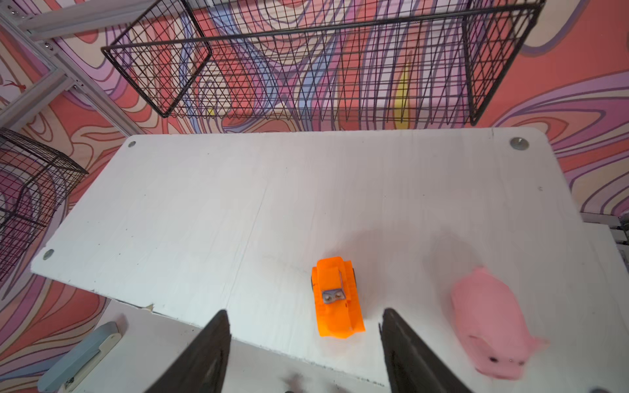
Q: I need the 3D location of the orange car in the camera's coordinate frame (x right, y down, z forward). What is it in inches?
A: 0.8, 2.5, 5.3
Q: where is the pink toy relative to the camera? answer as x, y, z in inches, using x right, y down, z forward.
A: 3.7, 2.6, 4.2
